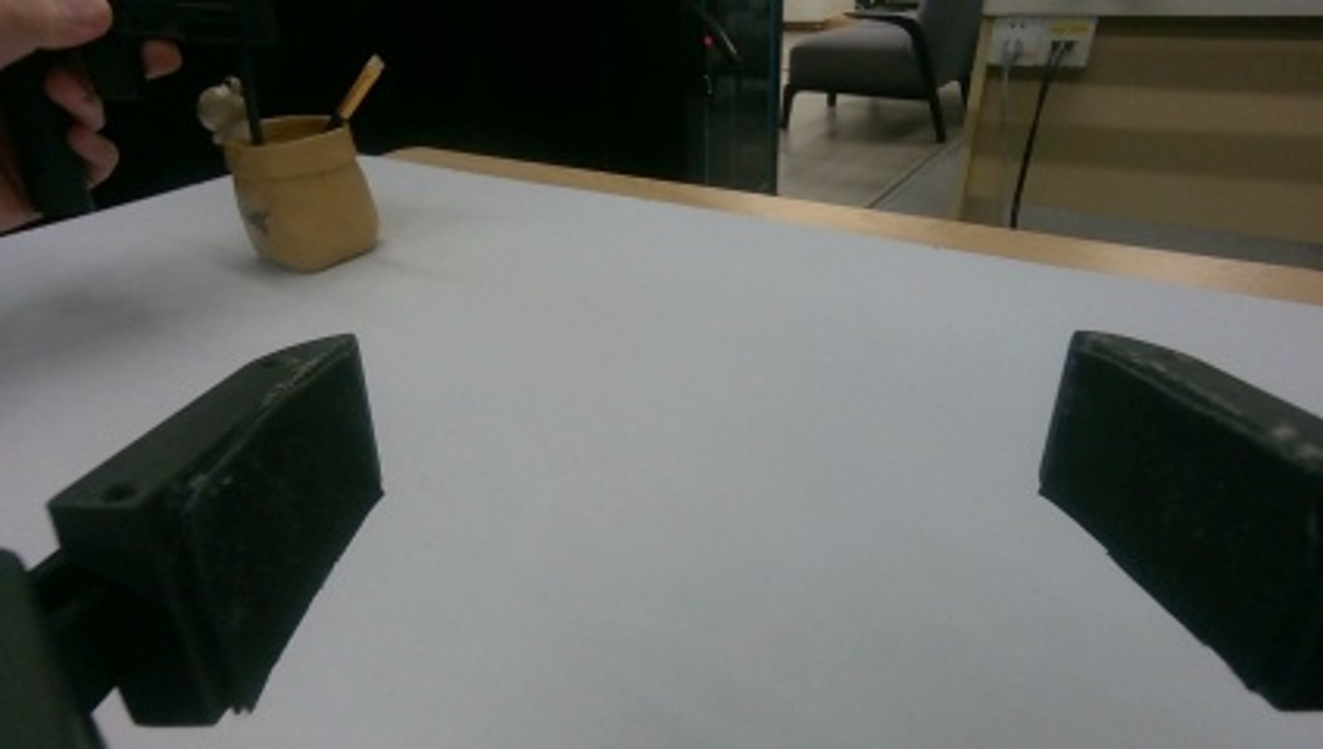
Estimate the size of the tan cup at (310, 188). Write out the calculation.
Physical size ≈ 7.4 cm
Endpoints: (240, 212), (361, 172)
Size in the image = √((361 - 240)² + (212 - 172)²) = 127 px
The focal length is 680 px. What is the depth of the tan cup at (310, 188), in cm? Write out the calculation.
Distance = focal length · physical size / size in the image = 680 · 7.4 / 127 = 39.6 cm
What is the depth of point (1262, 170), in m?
1.182
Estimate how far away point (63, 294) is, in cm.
40.5
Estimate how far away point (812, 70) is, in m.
3.213
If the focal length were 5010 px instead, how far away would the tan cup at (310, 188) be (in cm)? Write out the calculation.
Distance = focal length · physical size / size in the image = 5010 · 7.4 / 127 = 291.9 cm
